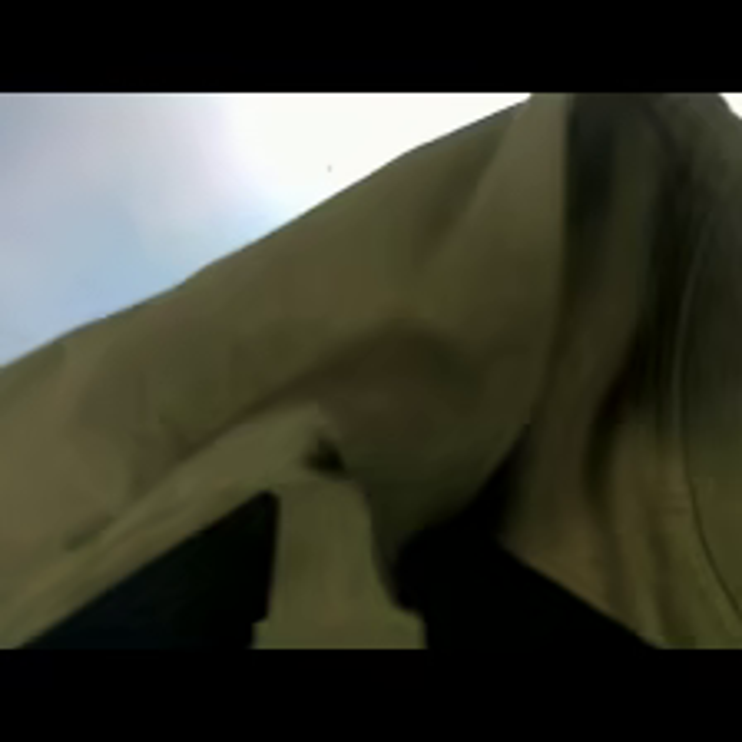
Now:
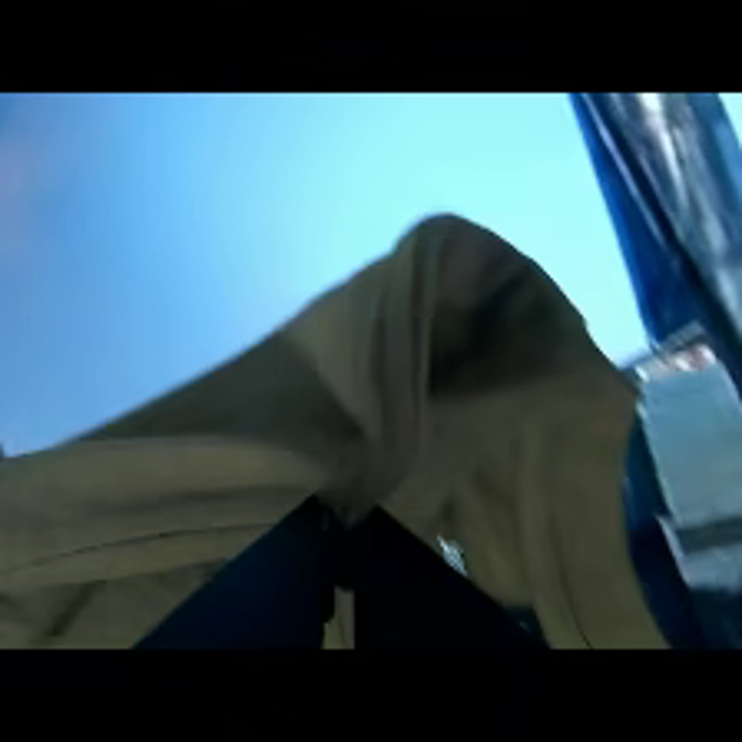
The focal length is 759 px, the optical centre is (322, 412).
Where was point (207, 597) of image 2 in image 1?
on the gripper
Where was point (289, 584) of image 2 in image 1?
on the gripper
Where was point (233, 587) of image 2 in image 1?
on the gripper
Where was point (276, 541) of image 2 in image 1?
on the gripper
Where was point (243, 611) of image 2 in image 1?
on the gripper
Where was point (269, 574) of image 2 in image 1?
on the gripper
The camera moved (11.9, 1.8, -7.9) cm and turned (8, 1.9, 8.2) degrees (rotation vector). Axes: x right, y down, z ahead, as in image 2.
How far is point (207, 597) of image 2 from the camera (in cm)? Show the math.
Same point in image 1: it moves with the camera, so can't triangulate
Depth by eye ≈ 13.8 cm
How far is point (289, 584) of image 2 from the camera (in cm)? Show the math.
Same point in image 1: it moves with the camera, so can't triangulate
Depth by eye ≈ 14.7 cm
